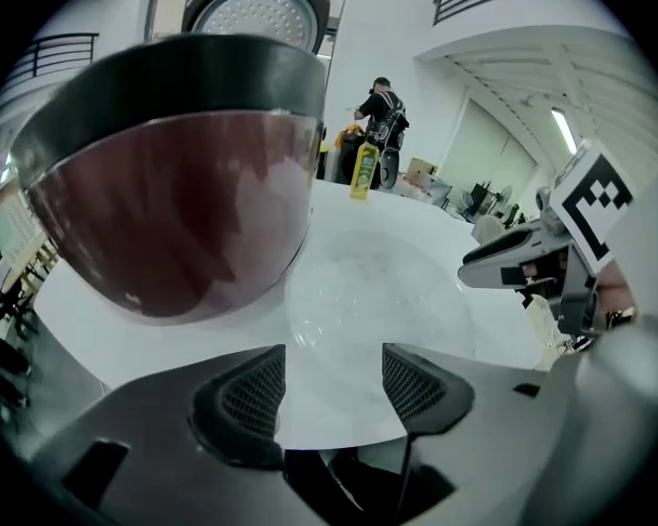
what is distance of the spot at (x=319, y=185) to the camera
Options: 0.28 m | 0.17 m | 0.47 m | 0.10 m
0.47 m
what is distance of the spot at (x=462, y=199) to the camera
Options: 2.41 m | 1.67 m
2.41 m
what is distance of the spot at (x=411, y=162) to the camera
Options: 2.53 m | 1.51 m | 7.10 m | 4.24 m
2.53 m
what is distance of the spot at (x=433, y=267) to the camera
Options: 0.50 m | 0.27 m | 0.90 m | 0.15 m
0.27 m
